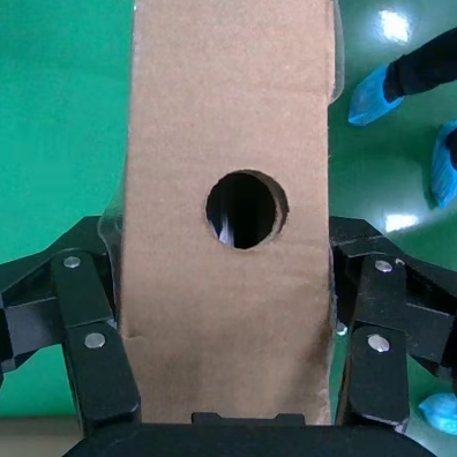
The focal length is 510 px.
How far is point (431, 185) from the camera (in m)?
1.512
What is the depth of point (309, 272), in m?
0.120
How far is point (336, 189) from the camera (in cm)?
142.7
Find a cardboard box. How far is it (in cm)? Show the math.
Position in the image: (225, 323)
Opposite edges: (126, 161), (327, 163)
Apparent size = sqrt((327 - 126)^2 + (163 - 161)^2) = 201 px
Real size: about 4.8 cm
Distance = focal length * real size / apparent size = 510 * 4.8 / 201 = 12.2 cm
